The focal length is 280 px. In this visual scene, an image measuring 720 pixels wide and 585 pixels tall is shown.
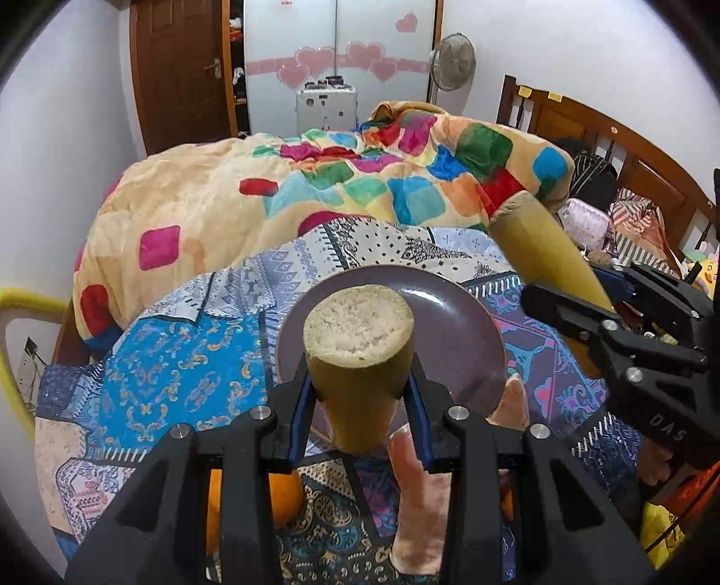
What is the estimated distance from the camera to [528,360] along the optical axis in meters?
0.229

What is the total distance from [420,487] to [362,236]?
0.344 meters

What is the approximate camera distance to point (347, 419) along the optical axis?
9.7 cm

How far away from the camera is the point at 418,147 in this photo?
74.8 centimetres

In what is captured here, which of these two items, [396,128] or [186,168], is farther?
[396,128]

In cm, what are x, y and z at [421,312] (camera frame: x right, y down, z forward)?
(5.9, 2.1, 26.4)

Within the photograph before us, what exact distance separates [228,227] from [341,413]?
42.7 cm

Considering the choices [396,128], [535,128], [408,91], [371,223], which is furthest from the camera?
[408,91]

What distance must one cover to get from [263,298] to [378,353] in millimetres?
343

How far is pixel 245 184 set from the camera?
0.505m

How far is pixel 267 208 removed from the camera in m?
0.473

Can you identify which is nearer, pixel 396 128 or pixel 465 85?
pixel 396 128

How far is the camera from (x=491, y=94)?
4.172 feet

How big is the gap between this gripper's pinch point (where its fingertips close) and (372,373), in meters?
0.057

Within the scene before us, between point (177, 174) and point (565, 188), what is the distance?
3.253 feet

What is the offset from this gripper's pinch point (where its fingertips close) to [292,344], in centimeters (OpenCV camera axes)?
(-5.8, 1.1, 9.8)

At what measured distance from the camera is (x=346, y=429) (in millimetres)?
105

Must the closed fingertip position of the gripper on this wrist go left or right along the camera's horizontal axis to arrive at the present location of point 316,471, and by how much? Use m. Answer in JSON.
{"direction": "left", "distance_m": 0.032}

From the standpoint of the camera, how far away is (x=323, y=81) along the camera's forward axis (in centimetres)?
133.9

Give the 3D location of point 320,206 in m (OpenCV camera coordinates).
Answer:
(-0.065, -0.133, 0.423)

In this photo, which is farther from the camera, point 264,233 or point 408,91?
point 408,91

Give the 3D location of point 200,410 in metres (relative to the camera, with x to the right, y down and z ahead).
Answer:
(-0.136, 0.102, 0.191)

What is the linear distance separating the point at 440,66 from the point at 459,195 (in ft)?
4.275

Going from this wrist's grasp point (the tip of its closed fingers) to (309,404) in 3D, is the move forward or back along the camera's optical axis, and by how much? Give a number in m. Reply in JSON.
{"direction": "back", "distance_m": 0.042}

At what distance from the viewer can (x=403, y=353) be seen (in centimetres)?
7.8

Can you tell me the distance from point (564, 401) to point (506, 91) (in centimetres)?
168.9

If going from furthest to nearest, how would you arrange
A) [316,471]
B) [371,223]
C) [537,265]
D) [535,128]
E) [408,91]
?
1. [408,91]
2. [535,128]
3. [371,223]
4. [316,471]
5. [537,265]
